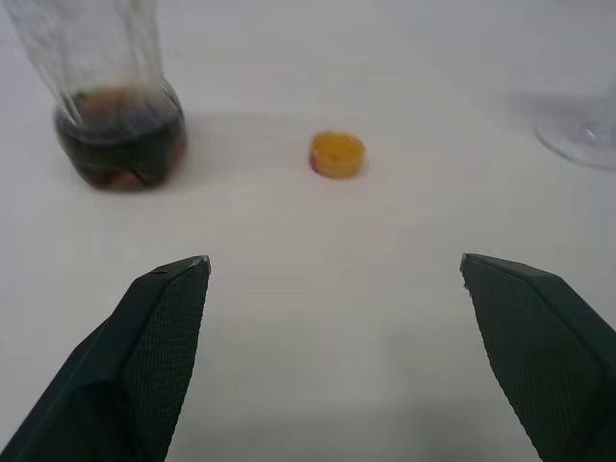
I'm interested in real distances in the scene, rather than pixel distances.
| distance between the spot at pixel <554, 448> and the spot at pixel <577, 311> | 2.5 centimeters. |
| the spot at pixel <541, 156> depth | 26.1 centimeters. |
| camera-to-spot at pixel <493, 330> distance | 8.7 centimeters. |
| real distance the spot at pixel <518, 291> to the spot at pixel <185, 361> | 7.2 centimeters. |
| the spot at pixel <185, 361> z-depth | 8.1 centimeters. |
| the spot at pixel <577, 311> camera distance | 6.8 centimeters. |
| the spot at pixel <554, 448> camera distance | 6.7 centimeters. |
